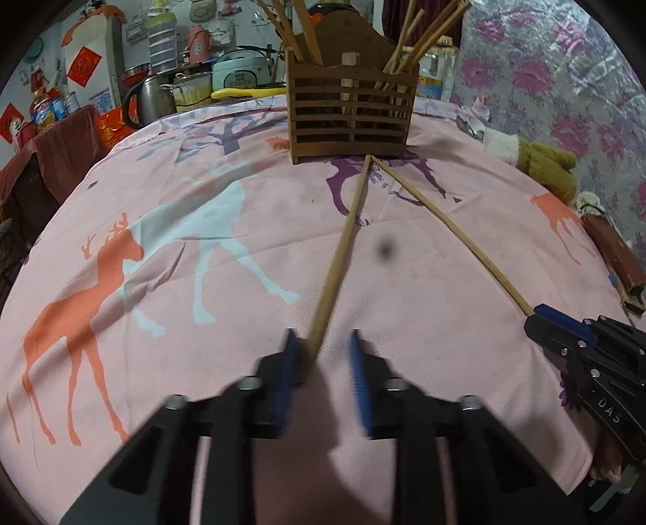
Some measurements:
* **lens-to-plain stick seen at x=338, y=267 distance:** 6.3 inches
* **measured depth of the spot at pixel x=278, y=87:** 21.4 inches
* **farther from lens, the spot at pixel x=359, y=486 or the spot at pixel x=120, y=305:** the spot at pixel x=120, y=305
* **the spot at pixel x=354, y=112/the spot at pixel x=476, y=269 farther from lens:** the spot at pixel x=354, y=112
* **excess range of the spot at pixel x=332, y=303 relative to the spot at pixel x=317, y=380:** 1.1 inches
